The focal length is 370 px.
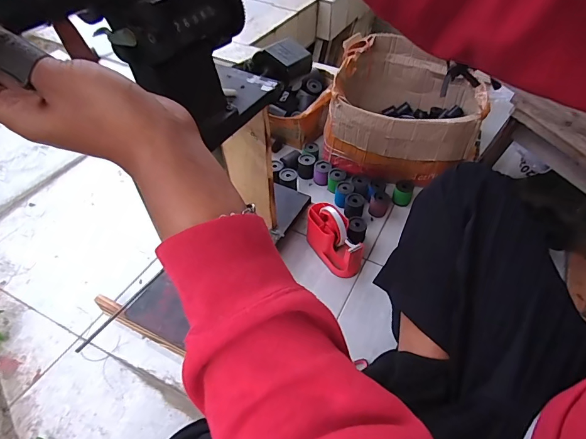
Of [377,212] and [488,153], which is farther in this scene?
[377,212]

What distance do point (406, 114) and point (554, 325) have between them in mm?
691

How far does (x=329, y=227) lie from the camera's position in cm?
74.4

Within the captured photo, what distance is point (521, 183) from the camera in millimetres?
878

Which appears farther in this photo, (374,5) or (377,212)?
(377,212)

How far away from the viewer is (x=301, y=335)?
23.4 centimetres

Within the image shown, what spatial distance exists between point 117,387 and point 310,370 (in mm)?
533

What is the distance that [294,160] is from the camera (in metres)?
0.942

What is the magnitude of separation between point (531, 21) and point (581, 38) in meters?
0.029

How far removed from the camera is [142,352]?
0.667 m

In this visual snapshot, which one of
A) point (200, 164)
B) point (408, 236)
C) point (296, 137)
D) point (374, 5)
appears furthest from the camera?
point (296, 137)

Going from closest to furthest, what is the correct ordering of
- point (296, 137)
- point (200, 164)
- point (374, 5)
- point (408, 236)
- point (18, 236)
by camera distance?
point (374, 5) < point (200, 164) < point (408, 236) < point (18, 236) < point (296, 137)

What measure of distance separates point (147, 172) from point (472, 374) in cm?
45.0

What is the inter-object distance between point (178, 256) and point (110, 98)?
113 millimetres

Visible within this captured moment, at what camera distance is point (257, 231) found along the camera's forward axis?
0.266 m

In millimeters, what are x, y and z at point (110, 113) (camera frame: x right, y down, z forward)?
(-118, -69, 249)

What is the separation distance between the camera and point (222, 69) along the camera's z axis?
1.789 ft

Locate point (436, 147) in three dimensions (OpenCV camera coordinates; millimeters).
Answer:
(325, -164, 807)

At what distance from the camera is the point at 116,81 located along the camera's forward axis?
10.08 inches

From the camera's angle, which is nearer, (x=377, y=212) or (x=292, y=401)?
(x=292, y=401)

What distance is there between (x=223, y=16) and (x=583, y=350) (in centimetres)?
60.0

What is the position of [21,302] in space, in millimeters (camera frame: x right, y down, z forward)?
(-514, 158, 741)

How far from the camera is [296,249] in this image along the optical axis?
2.665 ft
